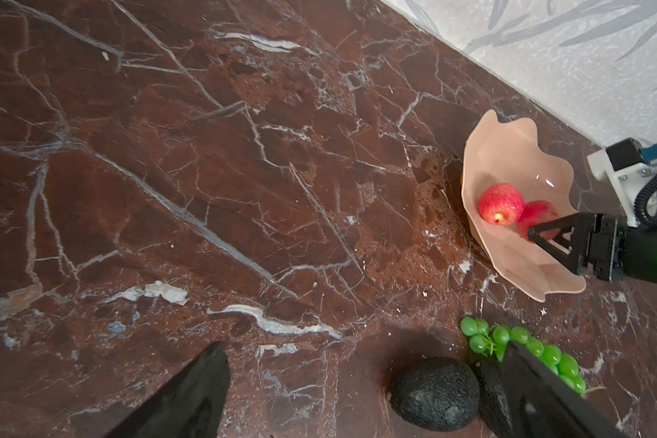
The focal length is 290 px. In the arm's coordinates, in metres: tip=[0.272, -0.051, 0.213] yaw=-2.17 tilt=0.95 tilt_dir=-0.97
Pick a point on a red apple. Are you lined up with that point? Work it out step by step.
Red apple: pixel (502, 201)
Going straight down, the gripper lands at: (262, 335)
Error right in the picture ≈ 0.286 m
Error up in the picture ≈ 0.149 m
Picture right, in the arm's axes = (cos(yaw), sin(yaw)) = (cos(-2.17), sin(-2.17)) = (-0.564, -0.826)
Picture up, in the arm's axes = (-sin(yaw), cos(yaw)) = (0.826, -0.564)
Move = error right * picture right + error up * picture up = 0.286 * (-0.564, -0.826) + 0.149 * (0.826, -0.564) = (-0.038, -0.320) m
Target = tip + move = (0.272, -0.051) + (-0.038, -0.320) = (0.234, -0.371) m
Length of the move = sqrt((-0.038)^2 + (-0.320)^2) = 0.322 m
Lined up (within 0.02 m)? 0.322 >= 0.02, so no
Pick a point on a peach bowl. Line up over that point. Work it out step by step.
Peach bowl: pixel (502, 155)
Going straight down, the gripper lands at: (262, 335)
Error right in the picture ≈ 0.329 m
Error up in the picture ≈ 0.236 m
Picture right, in the arm's axes = (cos(yaw), sin(yaw)) = (cos(-2.17), sin(-2.17)) = (-0.564, -0.826)
Picture up, in the arm's axes = (-sin(yaw), cos(yaw)) = (0.826, -0.564)
Move = error right * picture right + error up * picture up = 0.329 * (-0.564, -0.826) + 0.236 * (0.826, -0.564) = (0.009, -0.405) m
Target = tip + move = (0.272, -0.051) + (0.009, -0.405) = (0.281, -0.456) m
Length of the move = sqrt(0.009^2 + (-0.405)^2) = 0.405 m
Lined up before the move (within 0.02 m)? 0.405 >= 0.02, so no
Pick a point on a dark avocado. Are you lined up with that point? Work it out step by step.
Dark avocado: pixel (433, 391)
Going straight down, the gripper lands at: (262, 335)
Error right in the picture ≈ 0.150 m
Error up in the picture ≈ -0.046 m
Picture right, in the arm's axes = (cos(yaw), sin(yaw)) = (cos(-2.17), sin(-2.17)) = (-0.564, -0.826)
Picture up, in the arm's axes = (-sin(yaw), cos(yaw)) = (0.826, -0.564)
Move = error right * picture right + error up * picture up = 0.150 * (-0.564, -0.826) + (-0.046) * (0.826, -0.564) = (-0.123, -0.098) m
Target = tip + move = (0.272, -0.051) + (-0.123, -0.098) = (0.149, -0.149) m
Length of the move = sqrt((-0.123)^2 + (-0.098)^2) = 0.157 m
Lined up (within 0.02 m)? 0.157 >= 0.02, so no
